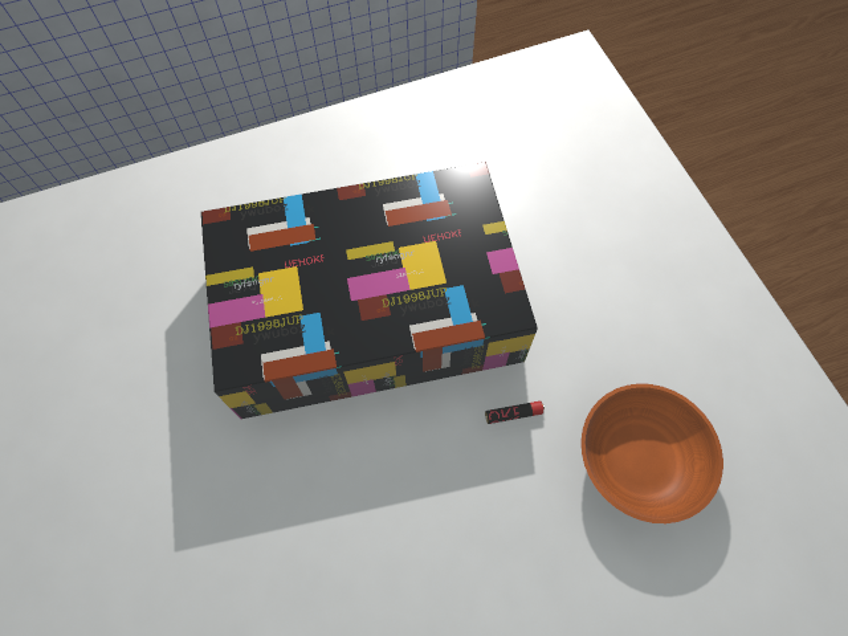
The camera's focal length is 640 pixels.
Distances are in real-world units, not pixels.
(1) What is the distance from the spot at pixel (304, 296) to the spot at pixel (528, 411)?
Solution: 7.4 inches.
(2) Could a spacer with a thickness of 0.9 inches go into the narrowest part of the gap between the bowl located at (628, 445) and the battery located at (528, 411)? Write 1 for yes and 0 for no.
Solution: 1
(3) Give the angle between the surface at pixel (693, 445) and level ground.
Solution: 49°.
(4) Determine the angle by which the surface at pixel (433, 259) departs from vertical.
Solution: 90°.
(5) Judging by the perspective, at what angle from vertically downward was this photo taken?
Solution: 25°.
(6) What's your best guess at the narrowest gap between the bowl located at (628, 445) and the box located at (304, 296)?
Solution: 2.5 inches.
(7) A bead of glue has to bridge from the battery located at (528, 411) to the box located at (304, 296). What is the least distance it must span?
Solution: 1.3 inches.
